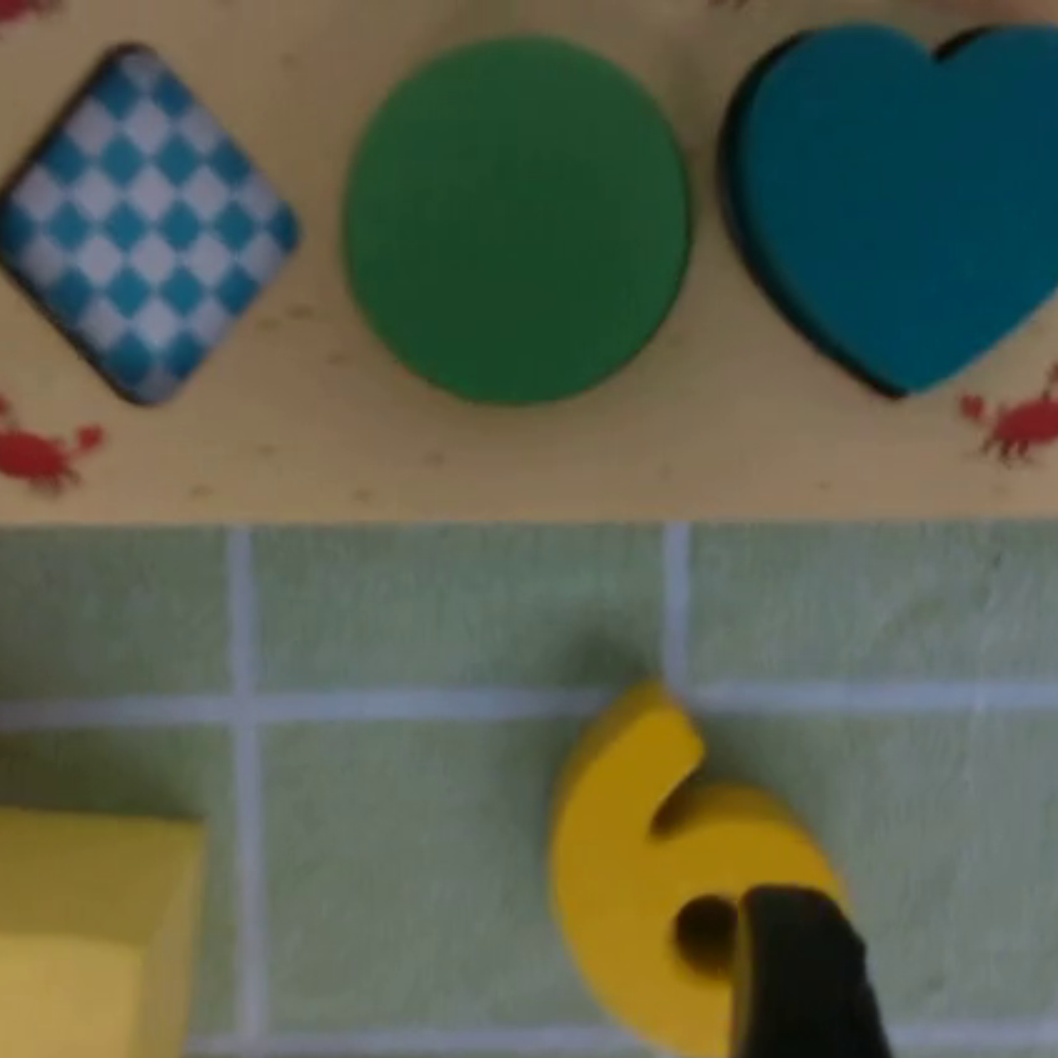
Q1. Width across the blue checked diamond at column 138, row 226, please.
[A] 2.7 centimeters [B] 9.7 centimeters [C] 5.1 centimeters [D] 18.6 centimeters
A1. [A] 2.7 centimeters

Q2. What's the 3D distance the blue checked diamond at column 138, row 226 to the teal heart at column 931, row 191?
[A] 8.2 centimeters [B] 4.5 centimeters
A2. [A] 8.2 centimeters

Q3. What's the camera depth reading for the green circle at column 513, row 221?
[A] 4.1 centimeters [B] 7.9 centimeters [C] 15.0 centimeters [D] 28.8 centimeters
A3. [C] 15.0 centimeters

